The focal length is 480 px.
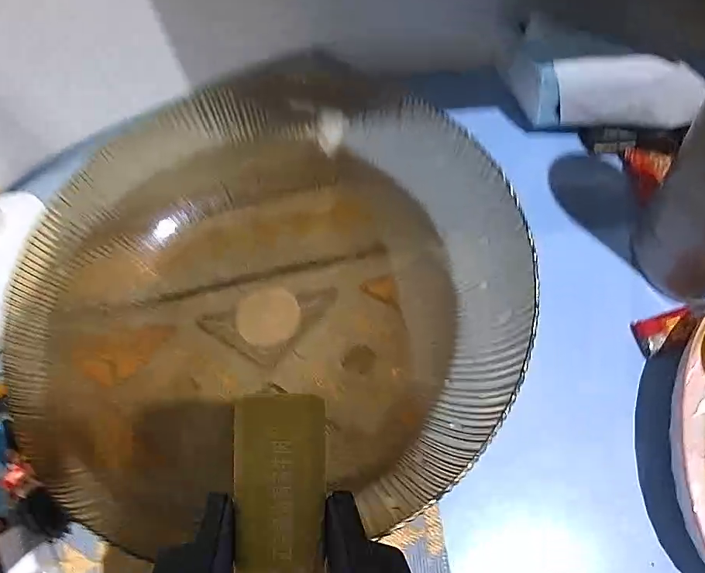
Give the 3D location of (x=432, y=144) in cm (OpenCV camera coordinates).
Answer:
(4.6, -8.1, 26.0)

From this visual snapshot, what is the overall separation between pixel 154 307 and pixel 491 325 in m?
0.20

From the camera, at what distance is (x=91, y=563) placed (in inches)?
8.28

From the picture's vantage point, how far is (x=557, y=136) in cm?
33.2

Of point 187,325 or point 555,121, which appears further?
point 555,121

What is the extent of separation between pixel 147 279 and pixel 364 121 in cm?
17.1

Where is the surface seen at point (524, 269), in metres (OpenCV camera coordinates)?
(0.076, -0.010, 0.202)

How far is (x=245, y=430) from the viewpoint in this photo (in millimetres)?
115

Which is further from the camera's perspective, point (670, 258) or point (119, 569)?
point (670, 258)

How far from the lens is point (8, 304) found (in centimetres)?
21.4

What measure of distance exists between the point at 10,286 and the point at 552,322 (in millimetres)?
309

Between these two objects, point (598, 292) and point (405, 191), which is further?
point (405, 191)

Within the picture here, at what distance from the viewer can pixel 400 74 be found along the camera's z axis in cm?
37.2

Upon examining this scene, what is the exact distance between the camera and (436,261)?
0.28 m

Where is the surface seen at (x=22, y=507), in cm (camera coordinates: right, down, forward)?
(-18.7, 12.0, 20.2)

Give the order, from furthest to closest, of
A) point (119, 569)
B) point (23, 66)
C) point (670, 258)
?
point (23, 66), point (670, 258), point (119, 569)

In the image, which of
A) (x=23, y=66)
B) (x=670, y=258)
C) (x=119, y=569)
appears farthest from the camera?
(x=23, y=66)

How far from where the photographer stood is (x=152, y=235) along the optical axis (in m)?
0.29

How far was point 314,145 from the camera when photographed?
1.025 ft

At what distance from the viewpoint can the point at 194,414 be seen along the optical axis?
0.25 metres

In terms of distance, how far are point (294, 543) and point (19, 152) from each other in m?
0.40

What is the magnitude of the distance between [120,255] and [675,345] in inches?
13.87
